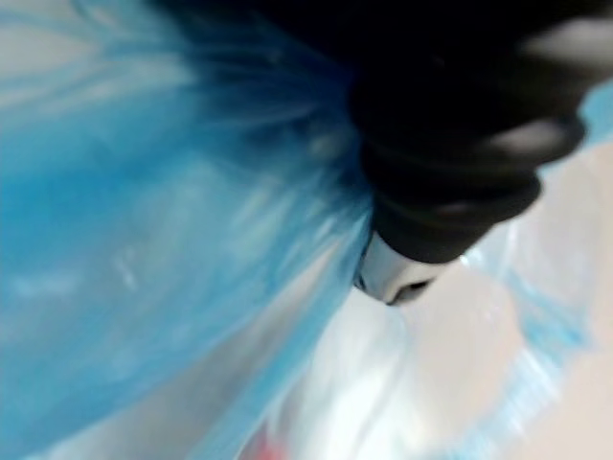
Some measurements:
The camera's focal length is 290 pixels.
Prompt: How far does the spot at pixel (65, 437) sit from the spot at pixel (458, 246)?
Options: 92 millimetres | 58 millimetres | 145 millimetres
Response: 145 millimetres

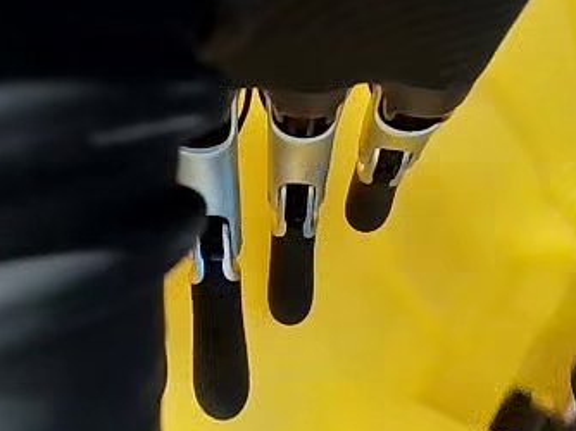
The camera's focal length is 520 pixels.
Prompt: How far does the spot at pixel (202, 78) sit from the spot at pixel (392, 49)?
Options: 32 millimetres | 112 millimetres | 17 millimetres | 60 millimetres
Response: 32 millimetres

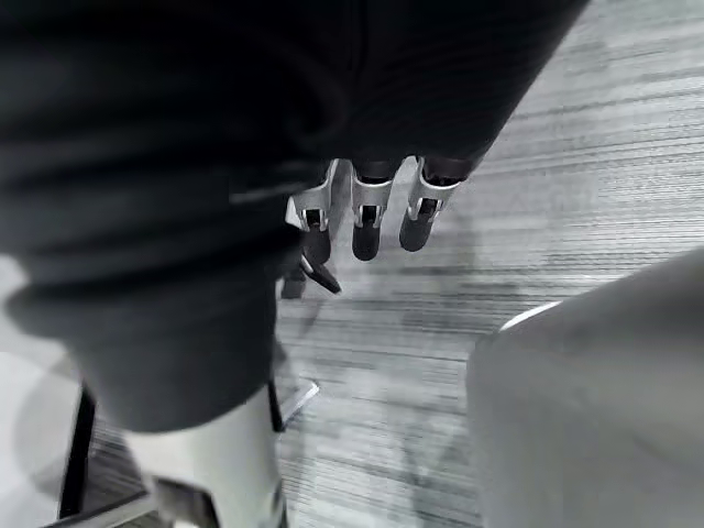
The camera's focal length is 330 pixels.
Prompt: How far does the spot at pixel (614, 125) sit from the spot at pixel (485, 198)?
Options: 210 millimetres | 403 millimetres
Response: 210 millimetres

